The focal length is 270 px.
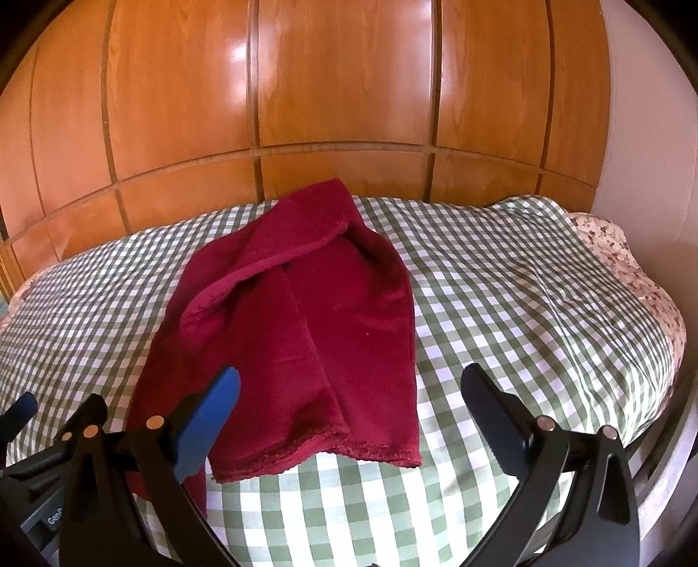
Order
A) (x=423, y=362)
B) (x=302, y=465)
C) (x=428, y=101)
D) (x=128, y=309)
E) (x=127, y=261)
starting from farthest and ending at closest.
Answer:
(x=428, y=101) → (x=127, y=261) → (x=128, y=309) → (x=423, y=362) → (x=302, y=465)

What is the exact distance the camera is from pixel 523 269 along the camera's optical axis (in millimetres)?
368

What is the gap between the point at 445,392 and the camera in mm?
192

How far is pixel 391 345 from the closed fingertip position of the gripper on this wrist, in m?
0.081

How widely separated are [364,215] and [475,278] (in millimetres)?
227

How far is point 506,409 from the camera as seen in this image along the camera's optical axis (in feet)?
0.230

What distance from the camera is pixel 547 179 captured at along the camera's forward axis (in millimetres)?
593

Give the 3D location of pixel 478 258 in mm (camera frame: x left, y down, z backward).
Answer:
(-205, -50, -387)

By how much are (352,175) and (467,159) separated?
287 mm

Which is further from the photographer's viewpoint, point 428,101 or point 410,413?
point 428,101

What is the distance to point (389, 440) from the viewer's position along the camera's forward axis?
0.140m

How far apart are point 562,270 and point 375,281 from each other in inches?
15.12

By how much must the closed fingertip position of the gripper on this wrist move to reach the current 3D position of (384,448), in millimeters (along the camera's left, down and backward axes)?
(-19, 56, -7)

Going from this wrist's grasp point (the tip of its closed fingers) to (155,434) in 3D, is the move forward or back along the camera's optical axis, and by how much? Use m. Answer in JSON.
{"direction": "back", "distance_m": 0.074}

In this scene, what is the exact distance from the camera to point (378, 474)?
0.460 ft

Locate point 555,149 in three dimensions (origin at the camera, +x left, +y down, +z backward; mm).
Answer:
(-615, -421, -535)

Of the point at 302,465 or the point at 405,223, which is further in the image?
the point at 405,223

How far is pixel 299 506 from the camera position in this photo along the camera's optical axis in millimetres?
120

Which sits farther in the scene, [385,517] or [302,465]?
[302,465]

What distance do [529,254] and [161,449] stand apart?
541mm

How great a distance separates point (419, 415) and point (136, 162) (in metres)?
0.693

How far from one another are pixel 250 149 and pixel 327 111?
0.176 metres

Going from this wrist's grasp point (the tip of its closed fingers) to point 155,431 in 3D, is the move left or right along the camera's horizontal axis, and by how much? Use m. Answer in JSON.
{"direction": "left", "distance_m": 0.059}

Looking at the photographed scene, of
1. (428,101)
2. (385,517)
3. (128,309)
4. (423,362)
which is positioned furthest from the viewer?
(428,101)

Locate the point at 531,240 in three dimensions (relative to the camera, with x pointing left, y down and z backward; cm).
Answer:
(-37.4, -10.2, -45.1)

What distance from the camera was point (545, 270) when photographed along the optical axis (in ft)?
1.219

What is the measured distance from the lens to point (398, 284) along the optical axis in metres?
0.251
